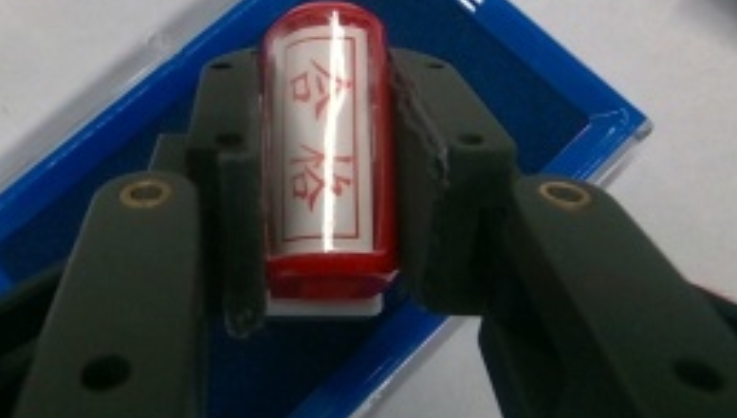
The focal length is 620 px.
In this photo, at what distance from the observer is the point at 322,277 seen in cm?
9.7

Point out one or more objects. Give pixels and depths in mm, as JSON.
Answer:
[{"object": "red stamp", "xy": [325, 152], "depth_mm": 98}, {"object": "blue stamp case", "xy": [530, 78], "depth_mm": 143}]

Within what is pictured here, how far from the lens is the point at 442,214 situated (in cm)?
8.7

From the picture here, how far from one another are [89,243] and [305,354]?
0.066m

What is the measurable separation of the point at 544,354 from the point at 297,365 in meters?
0.059

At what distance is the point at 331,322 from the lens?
0.415 feet

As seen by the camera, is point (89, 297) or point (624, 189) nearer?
point (89, 297)

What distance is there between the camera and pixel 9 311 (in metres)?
0.069

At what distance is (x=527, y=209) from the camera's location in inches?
3.18

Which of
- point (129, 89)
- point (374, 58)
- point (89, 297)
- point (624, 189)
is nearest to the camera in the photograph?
point (89, 297)

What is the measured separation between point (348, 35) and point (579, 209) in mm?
47

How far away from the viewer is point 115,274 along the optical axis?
0.063m

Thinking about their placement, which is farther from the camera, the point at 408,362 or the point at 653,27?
the point at 653,27

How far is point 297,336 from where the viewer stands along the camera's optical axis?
0.411 ft

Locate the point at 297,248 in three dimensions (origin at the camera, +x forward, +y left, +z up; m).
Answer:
(0.096, 0.011, -0.006)

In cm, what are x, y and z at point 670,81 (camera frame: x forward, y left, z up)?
(16.2, -7.3, 3.2)

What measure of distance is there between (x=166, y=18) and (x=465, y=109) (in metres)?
0.096

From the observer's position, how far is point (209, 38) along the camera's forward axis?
0.134 metres
